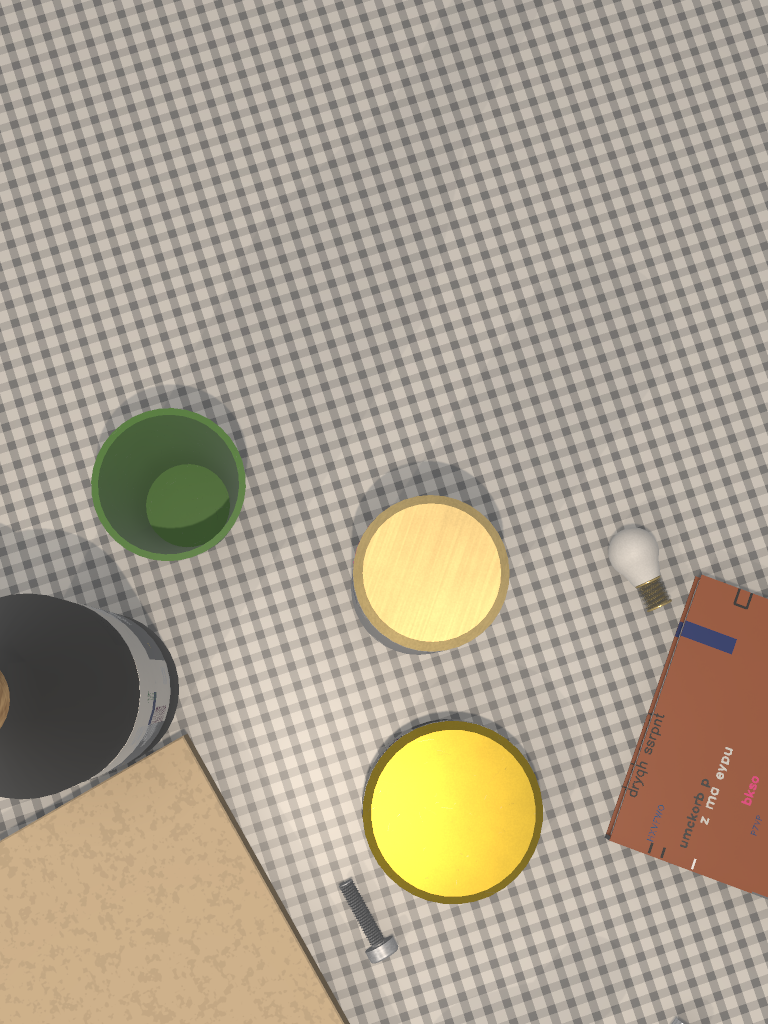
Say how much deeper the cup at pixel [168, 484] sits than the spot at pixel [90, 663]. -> 8.2 inches
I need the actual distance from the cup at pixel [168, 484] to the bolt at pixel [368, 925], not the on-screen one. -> 9.3 inches
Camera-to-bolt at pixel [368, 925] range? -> 29.3 inches
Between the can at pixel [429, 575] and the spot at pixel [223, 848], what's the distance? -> 7.2 inches
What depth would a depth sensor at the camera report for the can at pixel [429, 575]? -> 25.6 inches
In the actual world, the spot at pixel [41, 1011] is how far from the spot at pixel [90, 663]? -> 9.7 inches
